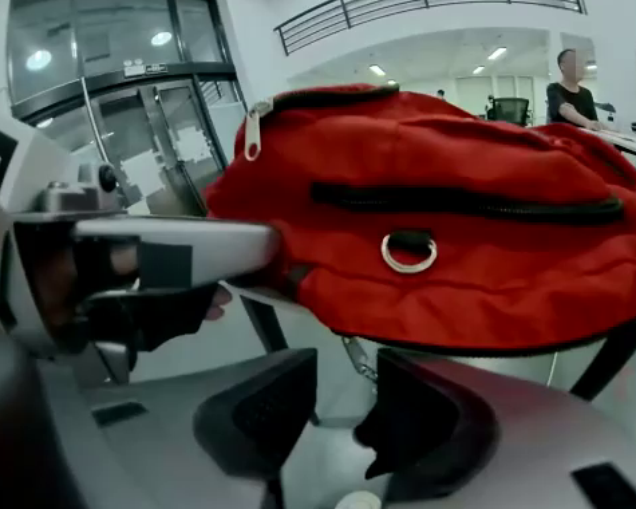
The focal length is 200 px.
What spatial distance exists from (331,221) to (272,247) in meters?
0.04

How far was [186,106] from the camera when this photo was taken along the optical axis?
8.008ft

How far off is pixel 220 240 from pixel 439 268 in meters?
0.12

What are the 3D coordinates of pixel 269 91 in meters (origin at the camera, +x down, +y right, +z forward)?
(-3.224, -1.037, 3.371)

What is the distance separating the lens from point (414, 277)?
0.10m

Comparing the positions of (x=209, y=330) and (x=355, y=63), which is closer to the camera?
(x=209, y=330)

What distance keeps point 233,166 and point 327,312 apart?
12.5 cm

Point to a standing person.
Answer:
[567, 82]

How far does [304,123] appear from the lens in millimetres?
116

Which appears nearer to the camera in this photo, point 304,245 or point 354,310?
point 354,310

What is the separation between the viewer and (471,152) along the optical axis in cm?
8.5

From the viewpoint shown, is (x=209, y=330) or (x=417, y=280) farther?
(x=209, y=330)

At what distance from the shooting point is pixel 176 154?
97.60 inches

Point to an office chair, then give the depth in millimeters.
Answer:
(509, 111), 1496 millimeters

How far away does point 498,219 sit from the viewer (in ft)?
0.29

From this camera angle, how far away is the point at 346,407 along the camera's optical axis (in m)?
0.63

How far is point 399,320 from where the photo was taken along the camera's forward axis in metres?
0.10

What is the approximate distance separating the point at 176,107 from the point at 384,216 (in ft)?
12.32

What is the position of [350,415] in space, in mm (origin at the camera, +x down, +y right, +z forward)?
(577, 101, 607)
